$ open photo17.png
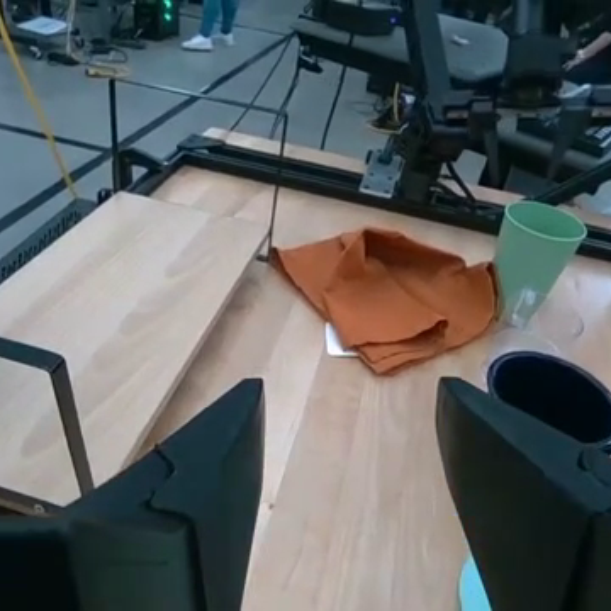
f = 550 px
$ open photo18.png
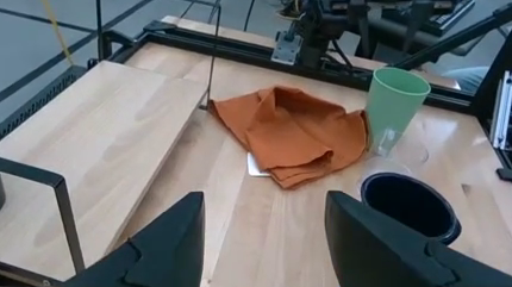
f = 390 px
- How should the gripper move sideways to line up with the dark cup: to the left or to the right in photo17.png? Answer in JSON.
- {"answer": "right"}
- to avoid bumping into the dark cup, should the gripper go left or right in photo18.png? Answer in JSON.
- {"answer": "left"}
